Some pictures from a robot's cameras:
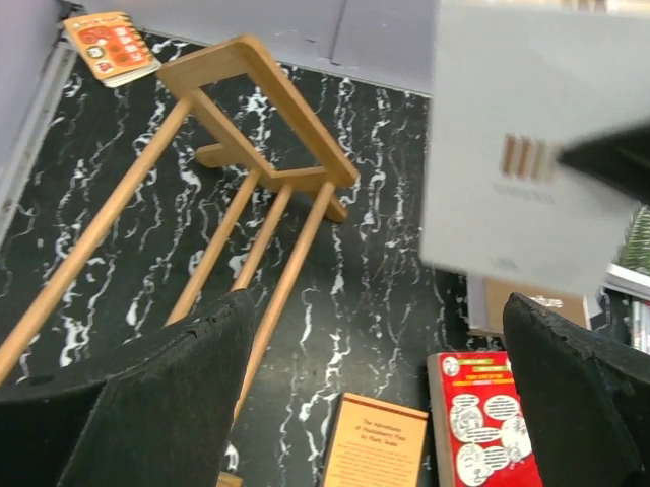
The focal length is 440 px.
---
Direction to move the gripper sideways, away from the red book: left.
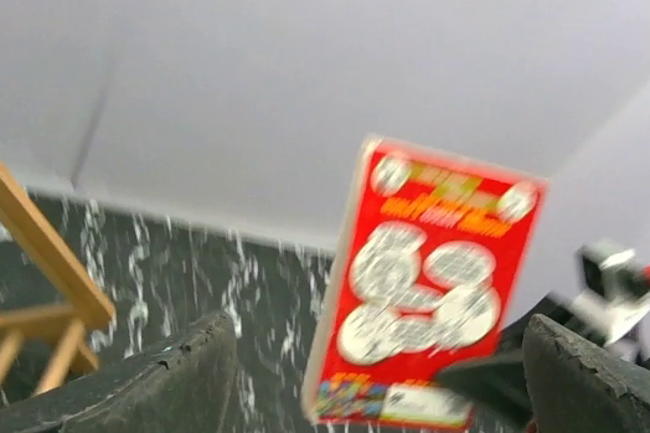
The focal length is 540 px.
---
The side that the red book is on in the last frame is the right.
